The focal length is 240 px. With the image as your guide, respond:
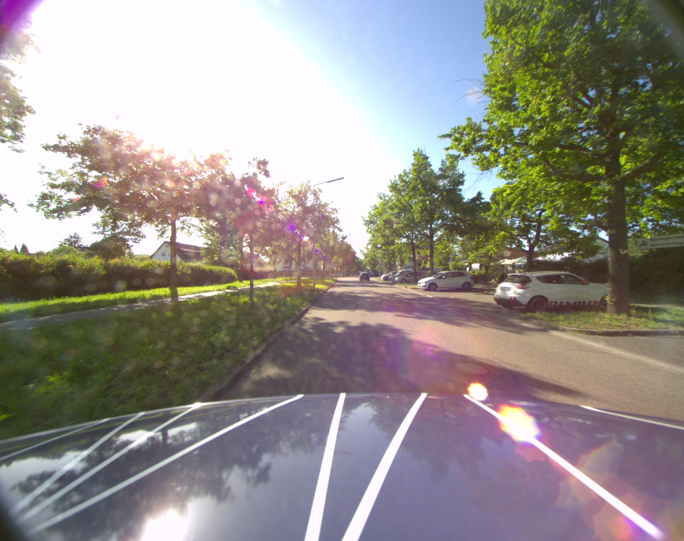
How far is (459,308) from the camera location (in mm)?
11251

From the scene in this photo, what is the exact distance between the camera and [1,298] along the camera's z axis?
432 inches

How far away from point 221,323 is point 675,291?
19.2 m

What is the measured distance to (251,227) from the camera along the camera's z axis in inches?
414

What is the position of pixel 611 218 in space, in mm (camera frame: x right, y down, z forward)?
(7779, -1579, 6975)

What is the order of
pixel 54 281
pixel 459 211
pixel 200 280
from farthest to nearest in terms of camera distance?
pixel 200 280 > pixel 459 211 > pixel 54 281

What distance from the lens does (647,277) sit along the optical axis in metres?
12.0

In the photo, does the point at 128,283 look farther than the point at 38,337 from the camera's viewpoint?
Yes

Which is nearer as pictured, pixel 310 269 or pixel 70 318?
pixel 70 318

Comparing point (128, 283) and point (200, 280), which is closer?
point (128, 283)

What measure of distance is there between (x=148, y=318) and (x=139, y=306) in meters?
4.35

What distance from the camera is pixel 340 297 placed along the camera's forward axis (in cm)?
1596

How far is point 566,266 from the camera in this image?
16882 millimetres

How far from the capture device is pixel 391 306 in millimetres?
11314

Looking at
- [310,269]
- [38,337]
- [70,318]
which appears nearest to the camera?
[38,337]

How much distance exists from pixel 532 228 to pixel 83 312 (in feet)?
93.9

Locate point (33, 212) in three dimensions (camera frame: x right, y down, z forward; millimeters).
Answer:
(-16239, -3186, 12606)

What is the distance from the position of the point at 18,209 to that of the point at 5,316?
13.4 metres

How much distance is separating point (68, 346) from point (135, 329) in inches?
62.7

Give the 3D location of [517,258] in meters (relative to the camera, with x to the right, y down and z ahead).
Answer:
(21.04, -1.73, 29.01)

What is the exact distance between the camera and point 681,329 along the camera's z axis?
6.20 metres

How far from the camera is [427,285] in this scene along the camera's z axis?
18918 mm

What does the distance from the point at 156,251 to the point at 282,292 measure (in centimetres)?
8428
